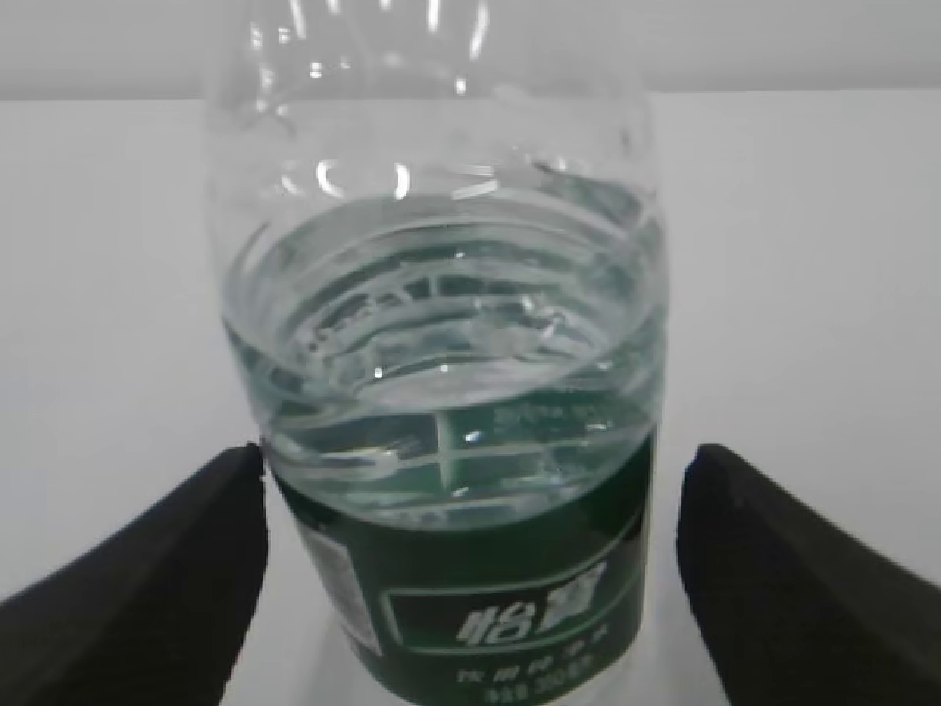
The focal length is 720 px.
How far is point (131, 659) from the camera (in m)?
0.07
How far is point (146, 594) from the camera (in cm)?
7.9
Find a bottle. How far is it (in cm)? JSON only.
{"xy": [435, 224], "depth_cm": 30.1}
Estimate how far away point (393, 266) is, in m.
0.28
